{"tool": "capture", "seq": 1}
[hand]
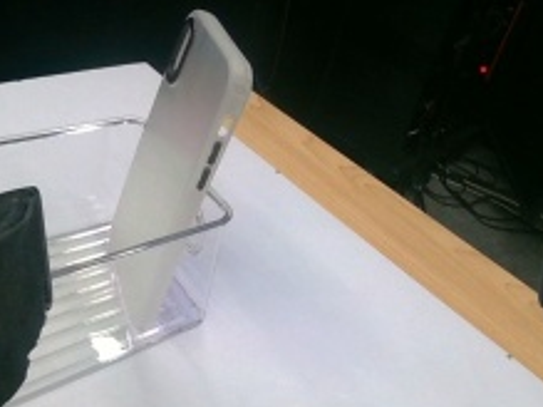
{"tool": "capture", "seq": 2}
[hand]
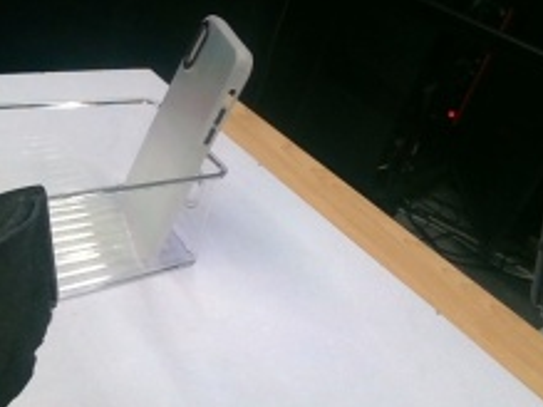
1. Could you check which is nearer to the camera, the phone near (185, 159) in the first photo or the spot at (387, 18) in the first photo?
phone near (185, 159) in the first photo
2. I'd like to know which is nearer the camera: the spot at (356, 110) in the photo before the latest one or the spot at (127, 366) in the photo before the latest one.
spot at (127, 366) in the photo before the latest one
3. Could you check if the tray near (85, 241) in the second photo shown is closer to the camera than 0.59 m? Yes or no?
Yes.
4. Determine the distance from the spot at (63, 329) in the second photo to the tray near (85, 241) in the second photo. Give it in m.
0.07
